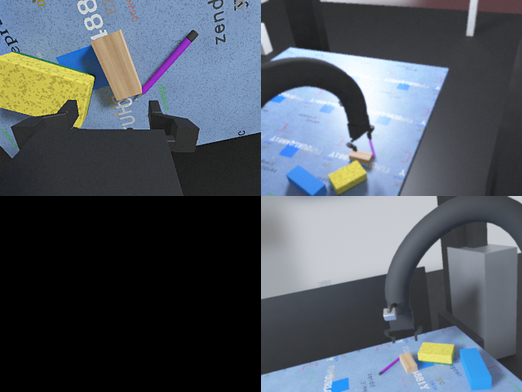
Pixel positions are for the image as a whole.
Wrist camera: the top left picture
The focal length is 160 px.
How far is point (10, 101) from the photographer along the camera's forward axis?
206 mm

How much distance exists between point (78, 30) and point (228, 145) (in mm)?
689

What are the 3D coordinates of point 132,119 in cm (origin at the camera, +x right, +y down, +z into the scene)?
(0.4, 3.5, 25.6)

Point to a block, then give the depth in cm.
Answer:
[117, 64], 18.9 cm

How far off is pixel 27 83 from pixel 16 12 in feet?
0.283

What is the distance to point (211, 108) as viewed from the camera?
0.792ft

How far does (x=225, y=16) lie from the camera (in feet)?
0.596

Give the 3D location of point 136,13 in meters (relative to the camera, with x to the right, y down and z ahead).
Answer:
(0.007, -0.101, 0.183)

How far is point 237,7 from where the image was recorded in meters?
0.177

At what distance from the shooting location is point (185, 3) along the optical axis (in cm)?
17.6

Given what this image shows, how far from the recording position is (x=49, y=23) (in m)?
0.191

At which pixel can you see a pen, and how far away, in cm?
(168, 62), 20.0 cm

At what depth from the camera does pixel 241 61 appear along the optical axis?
0.676ft

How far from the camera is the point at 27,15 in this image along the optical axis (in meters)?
0.188

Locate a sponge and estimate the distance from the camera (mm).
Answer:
[41,86], 194 mm
